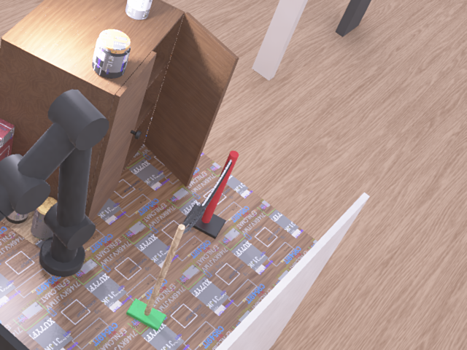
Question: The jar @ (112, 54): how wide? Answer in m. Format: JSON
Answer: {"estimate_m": 0.08}

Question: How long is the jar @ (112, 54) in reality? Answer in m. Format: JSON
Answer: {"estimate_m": 0.12}

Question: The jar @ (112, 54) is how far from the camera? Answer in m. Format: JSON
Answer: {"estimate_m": 1.89}

